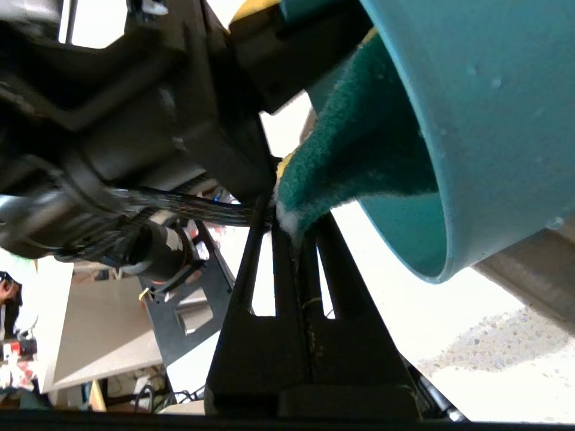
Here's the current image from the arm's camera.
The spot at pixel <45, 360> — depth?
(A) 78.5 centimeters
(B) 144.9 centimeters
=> B
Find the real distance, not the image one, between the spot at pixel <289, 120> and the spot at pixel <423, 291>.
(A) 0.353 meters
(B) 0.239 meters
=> B
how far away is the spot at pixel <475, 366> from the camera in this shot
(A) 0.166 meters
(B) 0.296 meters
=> B
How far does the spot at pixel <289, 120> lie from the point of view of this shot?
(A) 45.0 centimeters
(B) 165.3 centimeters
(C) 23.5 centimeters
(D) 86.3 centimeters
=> A
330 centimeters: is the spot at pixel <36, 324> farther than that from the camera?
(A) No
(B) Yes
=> A
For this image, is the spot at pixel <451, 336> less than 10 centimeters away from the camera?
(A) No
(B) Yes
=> A
